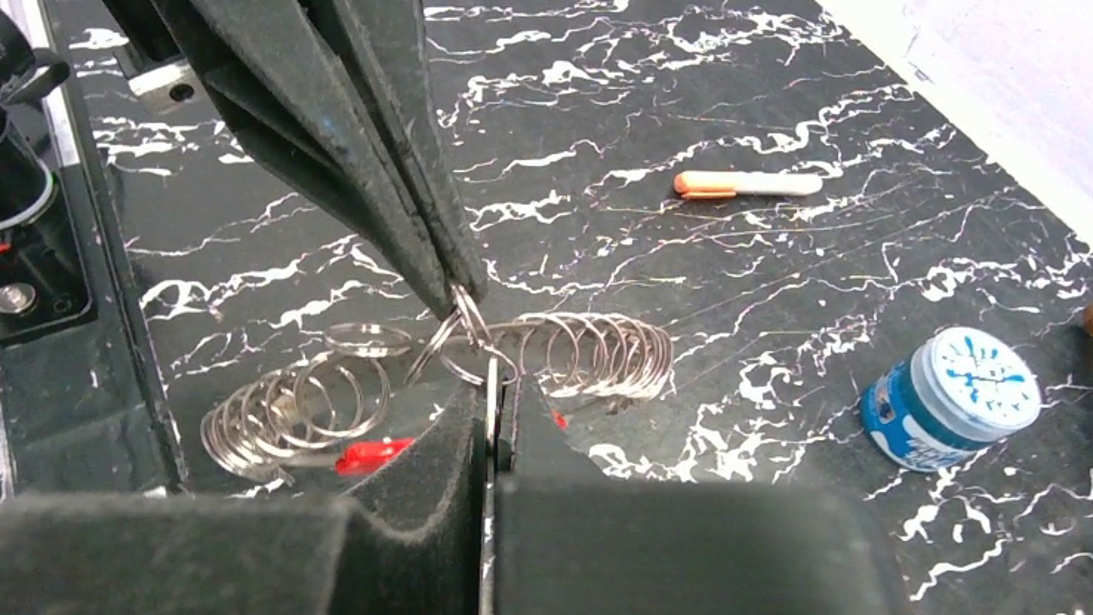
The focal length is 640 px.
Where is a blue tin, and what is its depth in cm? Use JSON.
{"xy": [958, 397], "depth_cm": 34.2}
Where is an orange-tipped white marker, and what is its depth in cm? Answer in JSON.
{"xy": [701, 185], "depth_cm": 47.7}
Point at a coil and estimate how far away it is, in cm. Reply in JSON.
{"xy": [591, 353], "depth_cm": 41.5}
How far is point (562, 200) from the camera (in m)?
0.468
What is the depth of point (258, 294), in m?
0.385
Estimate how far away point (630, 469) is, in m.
0.370
